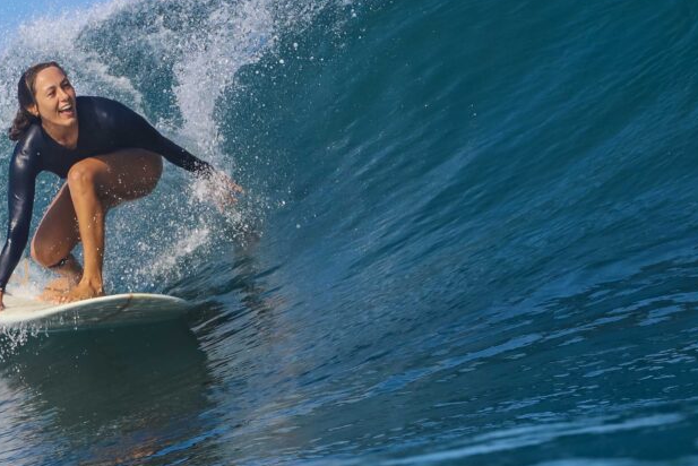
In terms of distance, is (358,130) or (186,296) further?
(358,130)

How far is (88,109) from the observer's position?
41.0 ft

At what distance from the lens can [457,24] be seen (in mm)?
19170

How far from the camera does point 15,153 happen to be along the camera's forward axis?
1229 cm

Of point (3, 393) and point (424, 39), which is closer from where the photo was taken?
point (3, 393)

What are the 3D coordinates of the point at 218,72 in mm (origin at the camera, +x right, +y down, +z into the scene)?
(-1270, -1563, 22166)

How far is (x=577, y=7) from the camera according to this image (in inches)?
690

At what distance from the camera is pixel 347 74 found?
65.0ft

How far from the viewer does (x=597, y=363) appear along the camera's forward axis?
6640 mm

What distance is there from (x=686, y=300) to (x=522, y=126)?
23.2 ft

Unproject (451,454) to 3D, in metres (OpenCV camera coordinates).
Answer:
(0.22, 0.47, 4.81)

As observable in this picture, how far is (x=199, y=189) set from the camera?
53.9ft

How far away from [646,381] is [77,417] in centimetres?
387

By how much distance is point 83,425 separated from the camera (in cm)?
884

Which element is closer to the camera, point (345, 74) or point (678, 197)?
point (678, 197)

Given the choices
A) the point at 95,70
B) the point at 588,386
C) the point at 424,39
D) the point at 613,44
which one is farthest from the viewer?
the point at 95,70

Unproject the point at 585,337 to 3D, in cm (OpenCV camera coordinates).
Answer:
(77, 34, 749)

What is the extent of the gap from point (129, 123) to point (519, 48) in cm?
521

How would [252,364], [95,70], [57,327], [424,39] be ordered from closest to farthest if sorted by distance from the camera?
[252,364]
[57,327]
[424,39]
[95,70]

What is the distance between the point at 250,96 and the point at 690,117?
348 inches

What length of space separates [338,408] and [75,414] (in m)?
2.46

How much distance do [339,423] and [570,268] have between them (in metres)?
3.17

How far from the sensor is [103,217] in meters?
12.4
